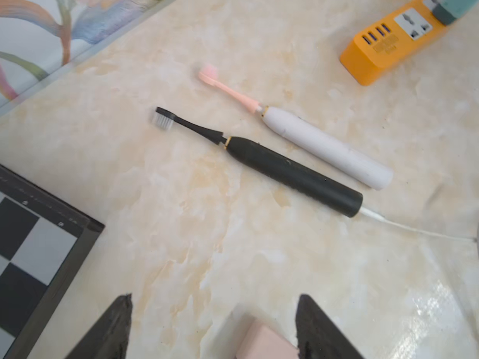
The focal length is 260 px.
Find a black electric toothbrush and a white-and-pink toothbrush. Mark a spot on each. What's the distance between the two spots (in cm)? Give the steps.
Black electric toothbrush: pixel (344, 199), depth ≈ 24.0 cm
White-and-pink toothbrush: pixel (302, 133), depth ≈ 26.3 cm
Difference across the image ≈ 6.7 cm
Depth difference = 26.3 - 24.0 = 2.3 cm
Total distance = sqrt(difference across the image^2 + depth difference^2) = sqrt(6.7^2 + 2.3^2) = 7.1 cm
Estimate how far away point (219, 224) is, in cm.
24.9
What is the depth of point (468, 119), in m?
0.299
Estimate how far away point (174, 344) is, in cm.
21.8
